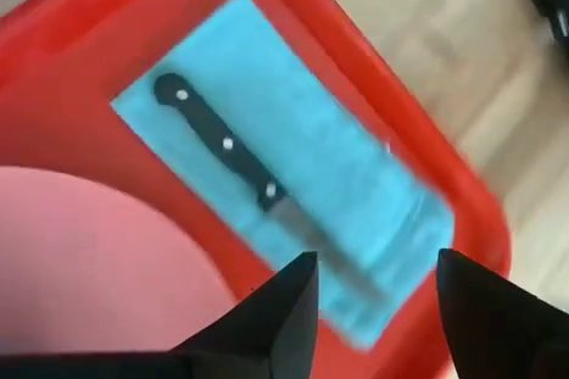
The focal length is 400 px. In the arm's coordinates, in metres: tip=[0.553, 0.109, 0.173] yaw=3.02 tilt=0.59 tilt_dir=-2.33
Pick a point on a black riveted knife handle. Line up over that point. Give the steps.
Black riveted knife handle: at (178, 95)
Going straight down, the gripper lands at: (262, 250)
Offset right in the image ≈ -0.056 m
Offset up in the image ≈ 0.097 m
Image right, in the arm's axes = (cos(yaw), sin(yaw)) = (cos(3.02), sin(3.02)) = (-0.993, 0.121)
Image up, in the arm's axes = (-sin(yaw), cos(yaw)) = (-0.121, -0.993)
Move = offset right * image right + offset up * image up = -0.056 * (-0.993, 0.121) + 0.097 * (-0.121, -0.993) = (0.044, -0.103) m
New position = tip + move = (0.553, 0.109) + (0.044, -0.103) = (0.597, 0.006) m
Length of the move = sqrt(0.044^2 + (-0.103)^2) = 0.112 m
Already lined up (within 0.02 m)? 0.112 >= 0.02, so no
